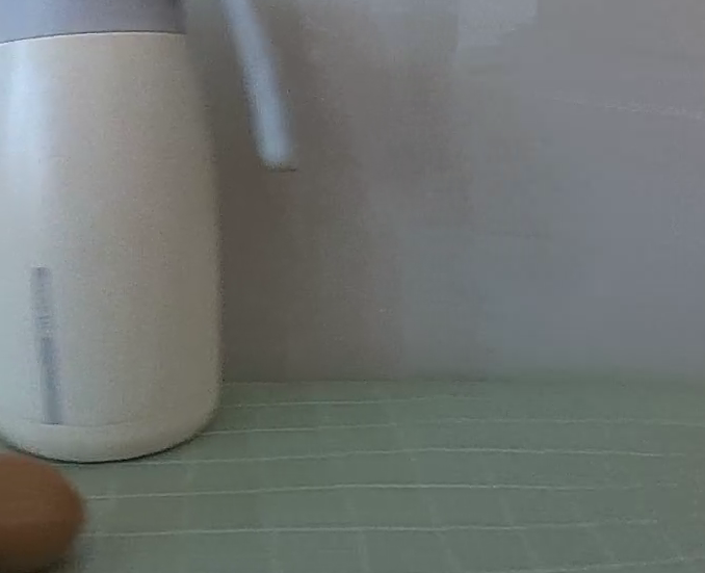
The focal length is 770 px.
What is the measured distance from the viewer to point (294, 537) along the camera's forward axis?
316 mm

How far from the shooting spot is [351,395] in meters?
0.468

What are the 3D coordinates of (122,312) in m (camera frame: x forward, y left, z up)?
(0.353, 0.107, -0.010)

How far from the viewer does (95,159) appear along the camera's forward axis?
340 millimetres

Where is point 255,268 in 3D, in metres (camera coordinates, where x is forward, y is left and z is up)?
(0.488, 0.060, 0.011)

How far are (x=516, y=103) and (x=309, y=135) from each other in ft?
0.442

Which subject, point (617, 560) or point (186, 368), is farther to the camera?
point (186, 368)

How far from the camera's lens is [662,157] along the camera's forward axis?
20.11 inches

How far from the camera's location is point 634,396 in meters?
0.506

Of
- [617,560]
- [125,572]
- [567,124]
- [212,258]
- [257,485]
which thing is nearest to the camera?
[125,572]

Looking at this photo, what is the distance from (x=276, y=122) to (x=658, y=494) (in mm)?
265

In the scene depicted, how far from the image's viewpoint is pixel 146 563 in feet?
0.948

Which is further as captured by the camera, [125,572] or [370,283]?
[370,283]

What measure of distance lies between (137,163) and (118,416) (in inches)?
4.82

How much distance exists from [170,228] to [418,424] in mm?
179

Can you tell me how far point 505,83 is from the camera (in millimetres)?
486

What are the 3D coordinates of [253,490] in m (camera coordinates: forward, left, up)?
(0.351, 0.046, -0.095)

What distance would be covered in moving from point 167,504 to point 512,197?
0.298m

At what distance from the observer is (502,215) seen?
0.504m

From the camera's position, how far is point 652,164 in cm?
51.1

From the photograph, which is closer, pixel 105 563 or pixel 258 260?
pixel 105 563

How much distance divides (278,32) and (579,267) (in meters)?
0.247

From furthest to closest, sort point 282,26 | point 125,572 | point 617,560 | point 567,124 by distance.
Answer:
point 567,124, point 282,26, point 617,560, point 125,572
